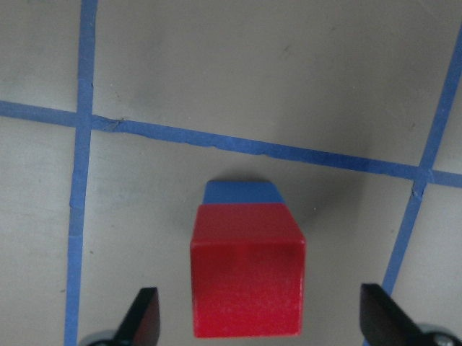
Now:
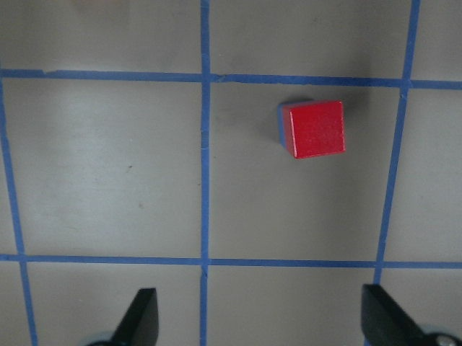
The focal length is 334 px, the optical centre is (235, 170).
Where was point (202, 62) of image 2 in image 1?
[78, 92]
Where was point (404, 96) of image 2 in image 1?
[418, 194]
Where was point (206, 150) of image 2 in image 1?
[77, 239]
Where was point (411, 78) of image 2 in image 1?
[434, 167]
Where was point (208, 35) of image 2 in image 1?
[92, 47]
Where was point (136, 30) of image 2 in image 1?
out of view
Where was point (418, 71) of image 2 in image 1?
[447, 157]
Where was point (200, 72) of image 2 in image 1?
[74, 110]
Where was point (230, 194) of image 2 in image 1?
[115, 311]
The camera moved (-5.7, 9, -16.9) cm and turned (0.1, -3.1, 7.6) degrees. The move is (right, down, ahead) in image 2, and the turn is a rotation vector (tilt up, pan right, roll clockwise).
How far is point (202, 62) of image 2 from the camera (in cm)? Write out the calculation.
Same point in image 1: (78, 92)
Lens distortion: small
Corrected for the turn = (78, 92) rotated by (-0.1, 3.1, -7.6) degrees = (91, 114)
Parallax in x = 91 - 202 = -111 px
Pixels from centre = 91 - 235 = -144 px
Depth = (focal length · move right - pixels from centre · move ahead) / parallax = (334 · (-5.7) - (-144) · (-16.9)) / (-111) = (-1903.8 - 2433.6) / (-111) = -4337.4 / (-111) = 39.1 cm
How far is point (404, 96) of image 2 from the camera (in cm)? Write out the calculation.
Same point in image 1: (418, 194)
Lens distortion: small
Corrected for the turn = (418, 194) rotated by (-0.1, 3.1, -7.6) degrees = (444, 169)
Parallax in y = 169 - 96 = 73 px
Pixels from centre = 169 - 170 = -1 px
Depth = (focal length · move down - pixels from centre · move ahead) / parallax = (334 · 9 - (-1) · (-16.9)) / 73 = (3006 - 16.9) / 73 = 2989.1 / 73 = 40.9 cm
